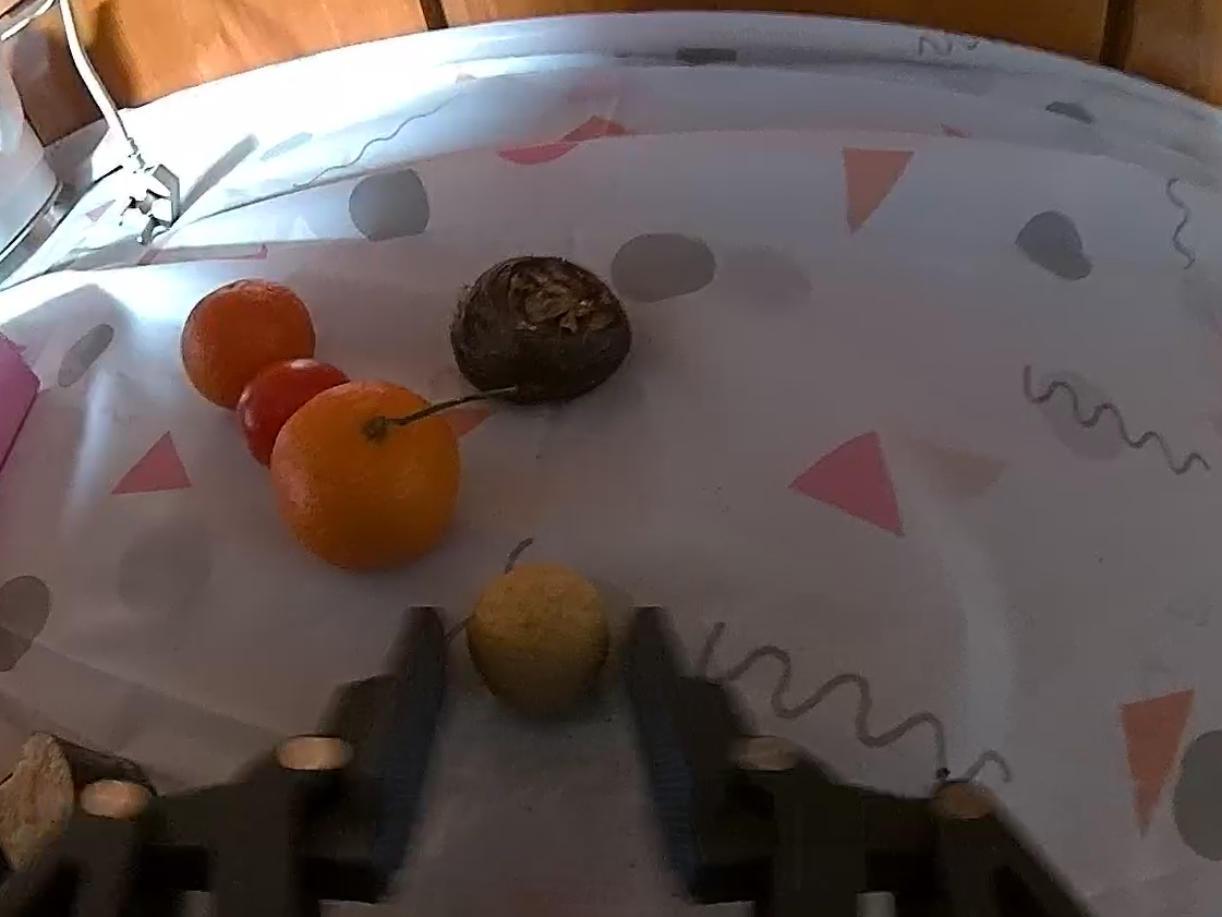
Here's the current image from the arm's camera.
dist the smaller orange at (245, 337) to the large orange at (366, 472) - 0.07m.
width (the large orange at (366, 472)) - 0.04m.
distance from camera to the smaller orange at (245, 337) - 0.16m.
distant one of the dark wrinkled fruit at (543, 330), the small round yellow fruit at (537, 638) - The dark wrinkled fruit.
